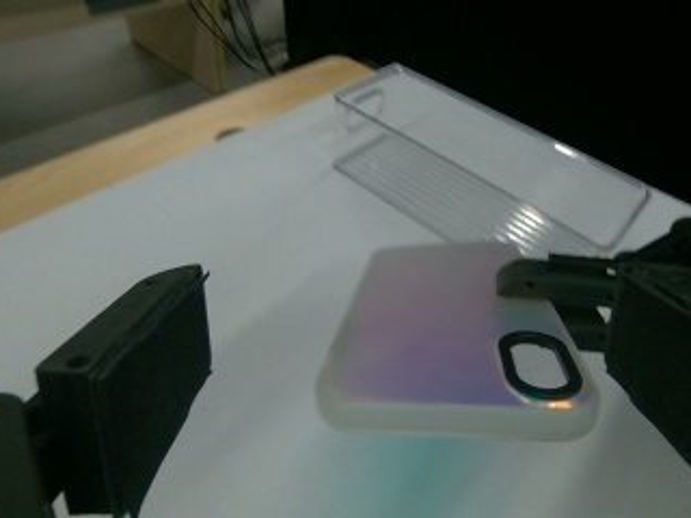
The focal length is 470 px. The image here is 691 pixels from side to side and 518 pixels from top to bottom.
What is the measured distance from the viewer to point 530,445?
286 millimetres

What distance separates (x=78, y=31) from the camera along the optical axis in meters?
1.961

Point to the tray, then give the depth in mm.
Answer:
(493, 171), 480 mm

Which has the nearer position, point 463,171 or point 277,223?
point 277,223

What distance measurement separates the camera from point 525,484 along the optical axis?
0.270m

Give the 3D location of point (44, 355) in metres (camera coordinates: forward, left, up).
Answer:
(0.302, 0.192, -0.061)

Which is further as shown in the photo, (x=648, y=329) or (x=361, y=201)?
(x=361, y=201)

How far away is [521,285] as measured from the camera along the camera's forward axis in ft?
0.583

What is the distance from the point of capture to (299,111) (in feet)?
1.725

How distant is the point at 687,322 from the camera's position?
0.236 feet

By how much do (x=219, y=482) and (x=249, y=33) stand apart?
1864mm

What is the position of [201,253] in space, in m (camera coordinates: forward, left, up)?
(0.372, 0.113, 0.004)

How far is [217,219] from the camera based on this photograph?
399 millimetres

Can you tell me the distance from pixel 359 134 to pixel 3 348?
0.356m

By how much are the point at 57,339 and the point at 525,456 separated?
308 mm

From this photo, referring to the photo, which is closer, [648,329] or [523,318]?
[648,329]

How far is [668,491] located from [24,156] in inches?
65.22

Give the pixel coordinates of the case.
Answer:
(439, 346)

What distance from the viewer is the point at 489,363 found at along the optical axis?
6.33 inches
